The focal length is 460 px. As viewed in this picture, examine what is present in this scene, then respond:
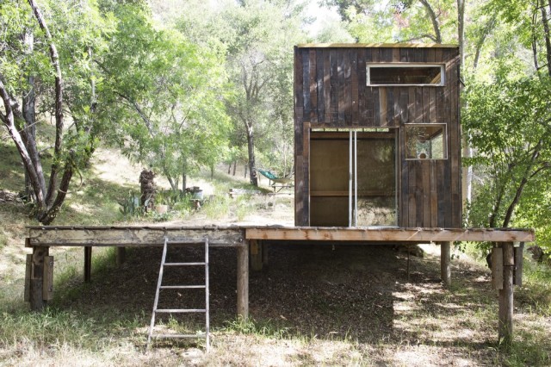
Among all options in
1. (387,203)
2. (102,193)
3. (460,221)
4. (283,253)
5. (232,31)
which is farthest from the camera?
(232,31)

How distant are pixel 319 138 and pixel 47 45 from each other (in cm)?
732

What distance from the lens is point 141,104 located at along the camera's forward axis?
18.0 metres

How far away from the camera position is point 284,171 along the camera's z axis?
27.4 metres

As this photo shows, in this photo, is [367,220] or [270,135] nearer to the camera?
[367,220]

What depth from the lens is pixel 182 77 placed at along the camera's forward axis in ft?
57.5

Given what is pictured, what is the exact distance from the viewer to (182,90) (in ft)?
56.6

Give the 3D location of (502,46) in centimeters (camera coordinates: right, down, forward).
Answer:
(828, -501, 1673)

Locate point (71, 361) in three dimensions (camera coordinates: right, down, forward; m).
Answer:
(-2.56, 2.23, 5.74)

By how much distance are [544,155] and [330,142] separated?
15.1ft

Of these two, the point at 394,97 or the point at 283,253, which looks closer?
the point at 394,97

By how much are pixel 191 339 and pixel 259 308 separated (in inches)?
77.4

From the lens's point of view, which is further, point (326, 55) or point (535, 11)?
point (535, 11)

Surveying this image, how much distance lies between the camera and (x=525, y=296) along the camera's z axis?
987 centimetres

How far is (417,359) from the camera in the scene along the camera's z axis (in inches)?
266

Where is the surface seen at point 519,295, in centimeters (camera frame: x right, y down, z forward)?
(532, 245, 998)

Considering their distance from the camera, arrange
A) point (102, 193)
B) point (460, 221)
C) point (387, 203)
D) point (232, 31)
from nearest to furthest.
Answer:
point (460, 221)
point (387, 203)
point (102, 193)
point (232, 31)

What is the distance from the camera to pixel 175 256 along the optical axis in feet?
37.0

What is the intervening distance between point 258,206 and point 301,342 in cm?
1085

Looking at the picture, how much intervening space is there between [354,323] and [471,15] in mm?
12851

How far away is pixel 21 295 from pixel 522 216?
11.1m

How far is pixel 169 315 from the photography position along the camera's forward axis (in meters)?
8.15

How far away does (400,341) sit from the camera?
7398 millimetres
